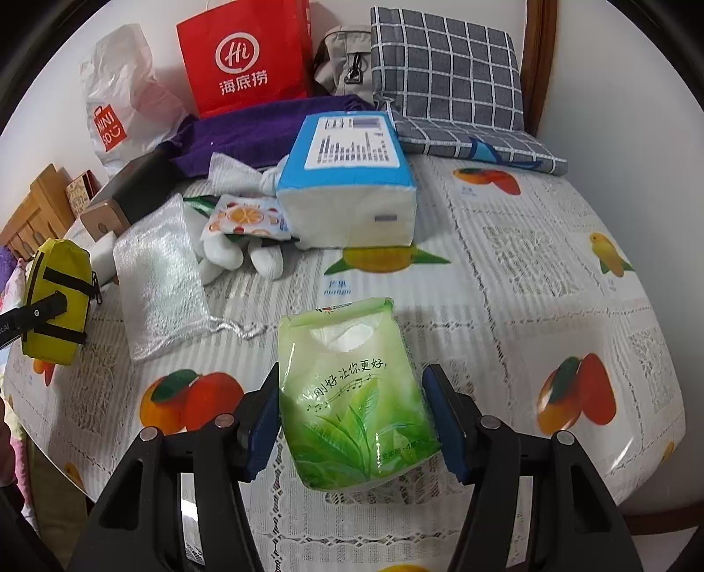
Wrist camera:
Q: Looking at this photo, would you say pixel (443, 385) is nearer to the camera than pixel (287, 289)? Answer yes or no.
A: yes
Q: What's the distance from my viewpoint to pixel (435, 257) (centimetres)?
A: 19.0 centimetres
Q: Can you tell how far pixel (177, 243) is from the camera (centimetres)?
A: 16.3 centimetres
